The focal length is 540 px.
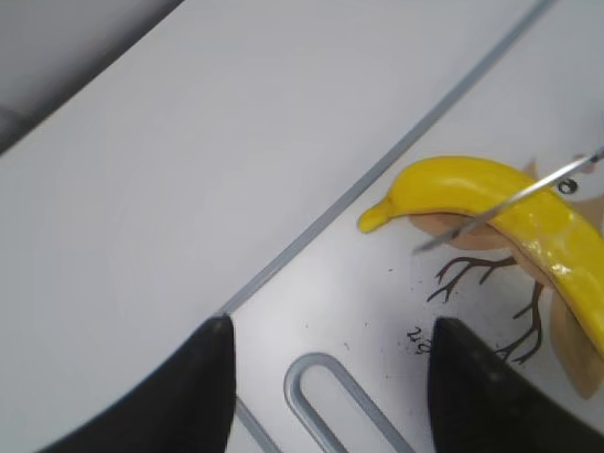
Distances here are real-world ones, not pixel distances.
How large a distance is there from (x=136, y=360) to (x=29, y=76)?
0.688ft

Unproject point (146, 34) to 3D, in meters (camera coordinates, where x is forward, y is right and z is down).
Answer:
(0.388, -0.111, -0.136)

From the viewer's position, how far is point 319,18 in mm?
368

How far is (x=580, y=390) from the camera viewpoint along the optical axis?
1.006ft

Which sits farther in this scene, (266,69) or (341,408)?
(266,69)

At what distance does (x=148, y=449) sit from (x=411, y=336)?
0.883 feet

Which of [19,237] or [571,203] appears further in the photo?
[19,237]

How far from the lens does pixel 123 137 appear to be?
1.240 feet

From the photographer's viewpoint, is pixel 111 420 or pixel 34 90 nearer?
pixel 111 420

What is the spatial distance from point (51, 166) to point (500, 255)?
0.305m

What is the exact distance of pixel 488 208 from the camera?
0.983ft

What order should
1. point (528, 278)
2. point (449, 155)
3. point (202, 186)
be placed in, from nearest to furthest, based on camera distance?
point (528, 278)
point (449, 155)
point (202, 186)

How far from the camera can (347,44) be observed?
0.362m

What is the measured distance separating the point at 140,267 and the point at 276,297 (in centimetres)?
9.4

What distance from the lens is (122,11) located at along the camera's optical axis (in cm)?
38.8

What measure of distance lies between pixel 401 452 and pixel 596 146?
0.217 meters

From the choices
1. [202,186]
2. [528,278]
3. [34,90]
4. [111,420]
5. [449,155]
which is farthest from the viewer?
[34,90]

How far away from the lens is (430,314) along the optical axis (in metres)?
0.324

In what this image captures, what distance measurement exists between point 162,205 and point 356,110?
0.472 feet

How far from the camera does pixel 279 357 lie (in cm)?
33.4

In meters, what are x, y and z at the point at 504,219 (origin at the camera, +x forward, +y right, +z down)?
(0.298, 0.112, -0.004)

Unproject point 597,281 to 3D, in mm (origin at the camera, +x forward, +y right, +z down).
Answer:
(284, 157, 29)

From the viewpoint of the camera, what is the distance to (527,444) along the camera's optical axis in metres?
0.072
